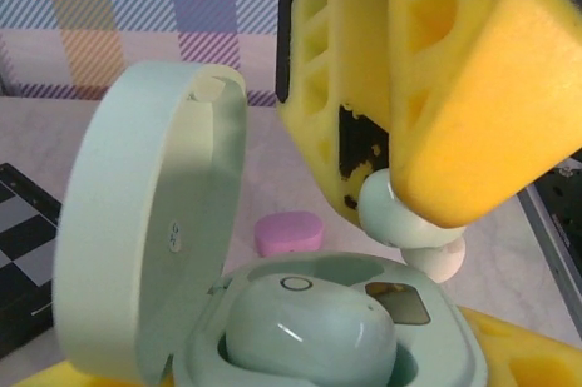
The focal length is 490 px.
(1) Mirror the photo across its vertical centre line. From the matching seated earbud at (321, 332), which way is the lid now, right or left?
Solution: Right
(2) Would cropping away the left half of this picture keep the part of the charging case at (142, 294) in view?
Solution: No
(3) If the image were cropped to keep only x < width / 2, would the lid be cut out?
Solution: No
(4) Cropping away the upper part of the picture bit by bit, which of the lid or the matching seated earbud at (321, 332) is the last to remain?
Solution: The matching seated earbud
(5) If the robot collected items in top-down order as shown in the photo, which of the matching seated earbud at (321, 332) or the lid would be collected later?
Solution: The matching seated earbud
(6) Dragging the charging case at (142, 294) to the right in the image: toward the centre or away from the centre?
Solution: Toward the centre
